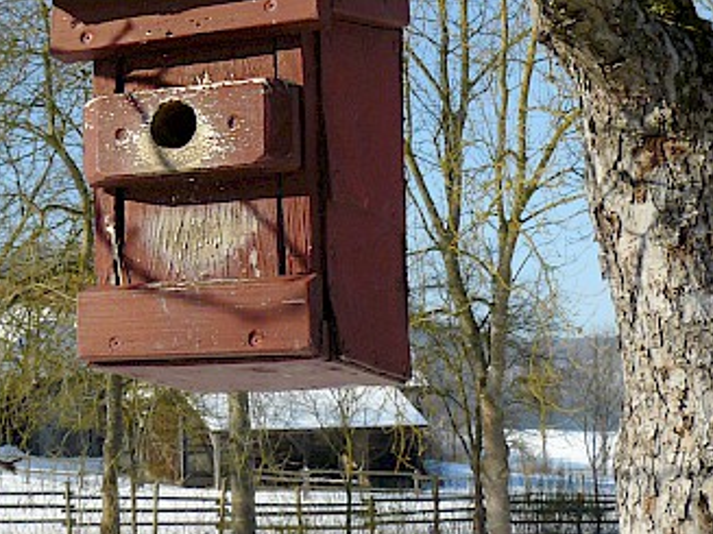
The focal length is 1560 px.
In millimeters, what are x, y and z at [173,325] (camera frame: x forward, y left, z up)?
(2665, 313, -101)

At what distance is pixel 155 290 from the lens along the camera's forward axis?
2.69m

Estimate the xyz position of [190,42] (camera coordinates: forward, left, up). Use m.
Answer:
(2.83, 0.30, 0.41)

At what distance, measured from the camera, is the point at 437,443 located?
1806 inches

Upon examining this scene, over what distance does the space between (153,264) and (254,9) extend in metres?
0.49

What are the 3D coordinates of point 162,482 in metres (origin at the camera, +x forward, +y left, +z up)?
(31.75, 3.93, -4.35)

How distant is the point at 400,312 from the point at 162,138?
0.55m

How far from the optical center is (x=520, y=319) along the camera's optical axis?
20259 mm

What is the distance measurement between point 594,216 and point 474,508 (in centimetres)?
2356

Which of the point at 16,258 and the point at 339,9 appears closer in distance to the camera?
the point at 339,9

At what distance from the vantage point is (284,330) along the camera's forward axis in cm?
256

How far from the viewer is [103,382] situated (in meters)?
15.6

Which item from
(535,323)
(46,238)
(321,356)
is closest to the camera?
(321,356)

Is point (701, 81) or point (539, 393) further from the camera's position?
point (539, 393)

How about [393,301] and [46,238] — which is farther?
[46,238]

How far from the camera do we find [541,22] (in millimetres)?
2513

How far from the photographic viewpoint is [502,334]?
14.5m

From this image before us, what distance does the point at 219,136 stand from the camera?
2.66 m

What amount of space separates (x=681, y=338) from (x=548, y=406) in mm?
15390

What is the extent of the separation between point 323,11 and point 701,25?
0.67 meters

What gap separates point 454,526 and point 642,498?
84.7 feet

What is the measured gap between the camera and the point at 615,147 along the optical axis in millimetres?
2791

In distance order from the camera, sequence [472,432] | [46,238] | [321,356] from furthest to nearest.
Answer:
[472,432], [46,238], [321,356]
